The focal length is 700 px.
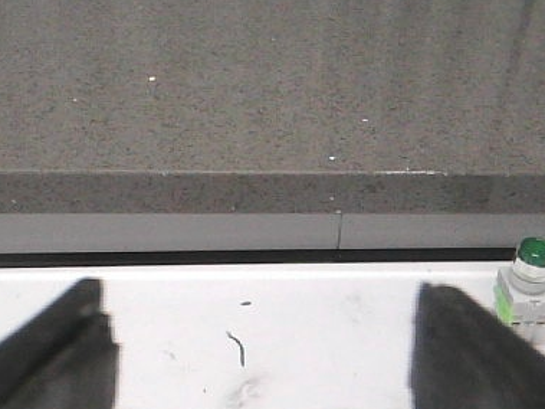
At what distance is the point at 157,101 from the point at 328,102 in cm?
15.1

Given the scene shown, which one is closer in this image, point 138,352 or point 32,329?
point 32,329

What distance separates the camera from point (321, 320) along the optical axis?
545 mm

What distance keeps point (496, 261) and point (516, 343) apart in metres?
0.541

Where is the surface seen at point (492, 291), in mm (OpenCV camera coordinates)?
(178, 70, 575)

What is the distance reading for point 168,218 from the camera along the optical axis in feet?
1.857

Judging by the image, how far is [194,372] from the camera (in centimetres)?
50.2

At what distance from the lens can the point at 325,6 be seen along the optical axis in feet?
2.632

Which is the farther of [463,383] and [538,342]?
[538,342]

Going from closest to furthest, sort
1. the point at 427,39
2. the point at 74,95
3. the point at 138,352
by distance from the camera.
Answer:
the point at 138,352, the point at 74,95, the point at 427,39

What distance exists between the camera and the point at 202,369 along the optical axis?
505 millimetres

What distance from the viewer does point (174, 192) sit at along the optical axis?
1.769ft

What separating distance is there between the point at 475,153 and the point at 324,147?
121 millimetres

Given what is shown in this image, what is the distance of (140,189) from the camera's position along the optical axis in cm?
53.7

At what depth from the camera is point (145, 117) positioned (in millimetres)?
592

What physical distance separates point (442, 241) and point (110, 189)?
278mm

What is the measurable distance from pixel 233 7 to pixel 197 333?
412 mm

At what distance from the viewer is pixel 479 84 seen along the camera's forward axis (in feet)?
2.164

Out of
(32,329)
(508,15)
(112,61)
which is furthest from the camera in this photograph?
(508,15)

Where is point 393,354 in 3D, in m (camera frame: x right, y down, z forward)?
(0.088, 0.109, 0.520)

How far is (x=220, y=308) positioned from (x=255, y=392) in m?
0.082

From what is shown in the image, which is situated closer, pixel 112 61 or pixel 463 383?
pixel 463 383

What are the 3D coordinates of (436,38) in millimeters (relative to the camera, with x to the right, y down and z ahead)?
(174, -176, 741)
